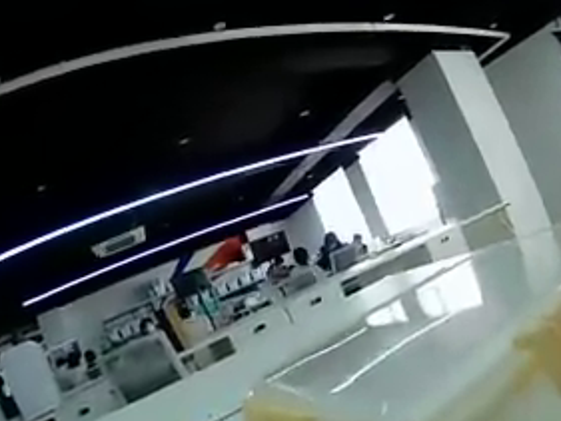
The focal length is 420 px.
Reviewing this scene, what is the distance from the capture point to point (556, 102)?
3890 millimetres

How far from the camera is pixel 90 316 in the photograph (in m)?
6.242

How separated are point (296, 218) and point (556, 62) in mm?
4242

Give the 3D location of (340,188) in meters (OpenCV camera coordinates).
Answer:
(0.861, -0.315, 6.059)

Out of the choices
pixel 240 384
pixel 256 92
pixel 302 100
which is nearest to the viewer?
pixel 240 384

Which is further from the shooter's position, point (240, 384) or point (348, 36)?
point (348, 36)

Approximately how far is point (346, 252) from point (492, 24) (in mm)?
3143

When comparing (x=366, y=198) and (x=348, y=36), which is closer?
(x=348, y=36)

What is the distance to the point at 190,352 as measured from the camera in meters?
2.333

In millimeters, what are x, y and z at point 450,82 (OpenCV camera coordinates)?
(1728, -1402, 4105)

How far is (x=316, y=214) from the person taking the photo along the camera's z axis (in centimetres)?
634.1

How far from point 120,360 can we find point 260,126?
3.556 metres

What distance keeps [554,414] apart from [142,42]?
321.3 cm

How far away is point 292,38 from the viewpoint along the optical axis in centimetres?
359.0

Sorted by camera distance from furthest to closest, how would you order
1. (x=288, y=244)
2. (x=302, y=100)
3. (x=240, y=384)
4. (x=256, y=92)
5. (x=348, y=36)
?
(x=288, y=244), (x=302, y=100), (x=256, y=92), (x=348, y=36), (x=240, y=384)

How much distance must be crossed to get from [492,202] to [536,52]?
1954 mm

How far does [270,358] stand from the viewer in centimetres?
74.5

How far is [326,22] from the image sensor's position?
3377mm

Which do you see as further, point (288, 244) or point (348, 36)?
point (288, 244)

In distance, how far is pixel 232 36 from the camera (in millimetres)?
3046

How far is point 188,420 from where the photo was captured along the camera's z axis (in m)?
0.533

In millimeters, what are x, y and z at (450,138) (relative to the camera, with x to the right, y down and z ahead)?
(1783, -799, 4227)

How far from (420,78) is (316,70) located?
1.202 meters
